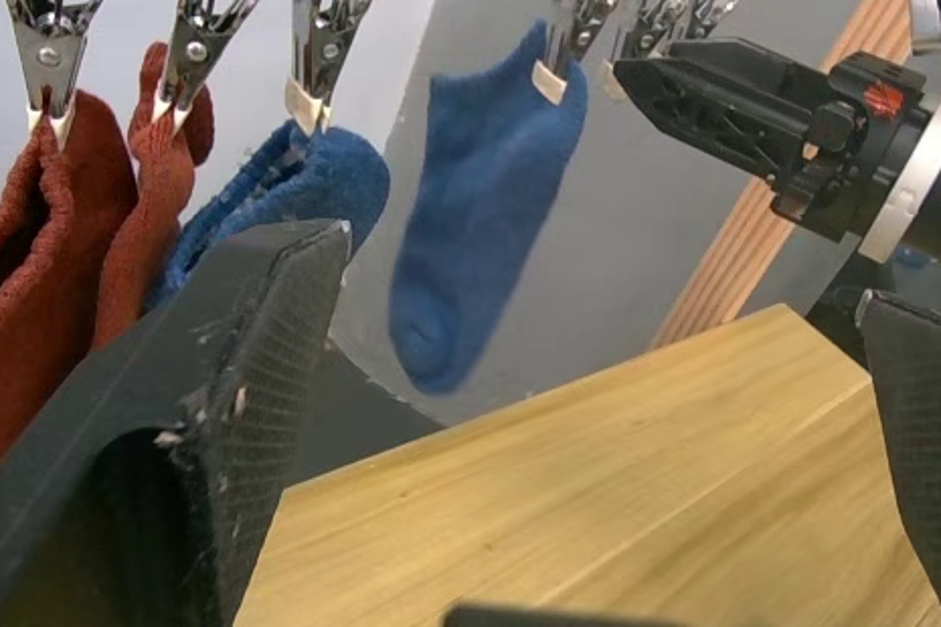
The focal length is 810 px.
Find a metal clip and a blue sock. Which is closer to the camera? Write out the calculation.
Metal clip: at (203, 31), depth ≈ 20.9 cm
Blue sock: at (500, 146), depth ≈ 30.9 cm
Compare the depths: 20.9 < 30.9
Answer: metal clip
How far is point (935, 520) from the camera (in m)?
0.09
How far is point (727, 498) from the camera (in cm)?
47.8
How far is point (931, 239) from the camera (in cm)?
26.5
